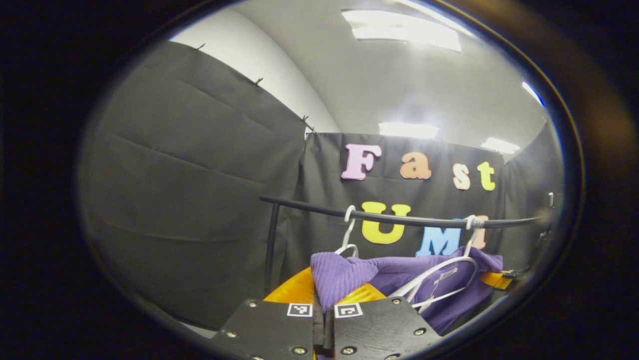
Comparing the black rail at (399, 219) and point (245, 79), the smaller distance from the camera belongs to the black rail at (399, 219).
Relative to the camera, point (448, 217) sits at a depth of 0.76 metres.
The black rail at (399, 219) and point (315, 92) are 2.47 metres apart.
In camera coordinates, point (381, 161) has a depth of 1.11 metres.
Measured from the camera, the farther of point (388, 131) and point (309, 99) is point (388, 131).
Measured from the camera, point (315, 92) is 2.10 metres away.
